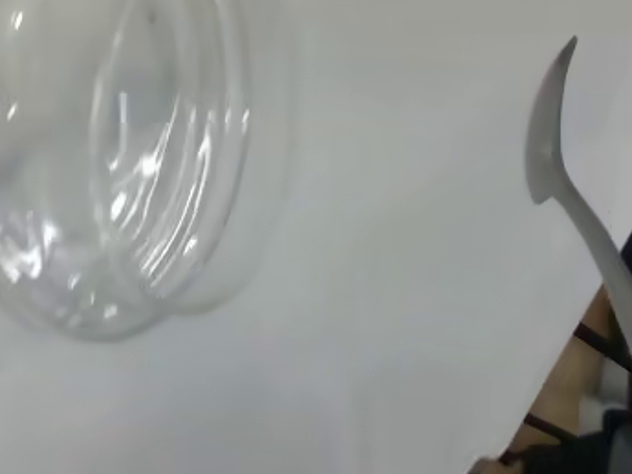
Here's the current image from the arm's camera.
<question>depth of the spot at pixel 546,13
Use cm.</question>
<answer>Estimated at 51 cm.</answer>
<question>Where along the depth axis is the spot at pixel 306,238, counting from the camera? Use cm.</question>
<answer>Roughly 31 cm from the viewpoint.</answer>
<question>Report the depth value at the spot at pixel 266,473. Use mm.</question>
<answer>Roughly 313 mm.</answer>
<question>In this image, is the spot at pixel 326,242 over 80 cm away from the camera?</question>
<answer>No.</answer>
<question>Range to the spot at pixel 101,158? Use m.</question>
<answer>It's about 0.22 m away.</answer>
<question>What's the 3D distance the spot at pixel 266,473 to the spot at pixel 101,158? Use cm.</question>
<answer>Looks like 13 cm.</answer>
